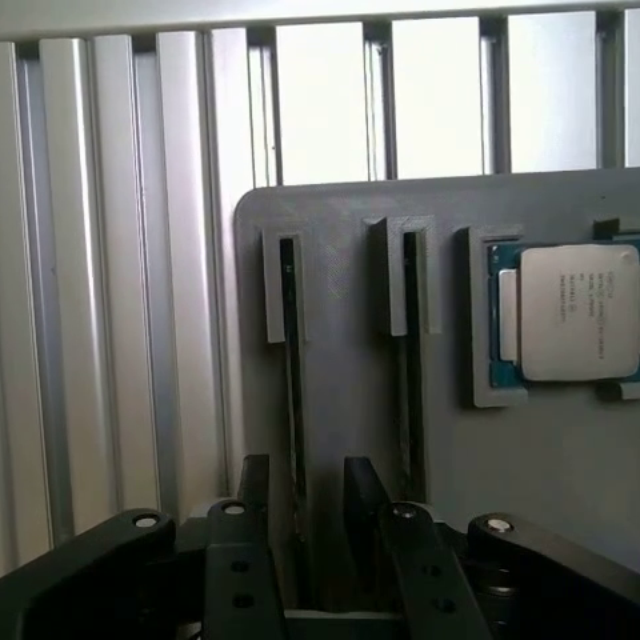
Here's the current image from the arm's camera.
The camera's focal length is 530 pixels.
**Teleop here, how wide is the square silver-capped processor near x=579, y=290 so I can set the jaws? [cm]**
Roughly 3.7 centimeters.

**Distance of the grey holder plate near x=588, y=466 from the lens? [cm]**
Roughly 17.9 centimeters.

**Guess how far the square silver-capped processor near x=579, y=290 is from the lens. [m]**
Roughly 0.161 meters.

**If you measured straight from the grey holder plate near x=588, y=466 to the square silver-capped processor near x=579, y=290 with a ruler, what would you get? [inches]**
Roughly 2.5 inches.

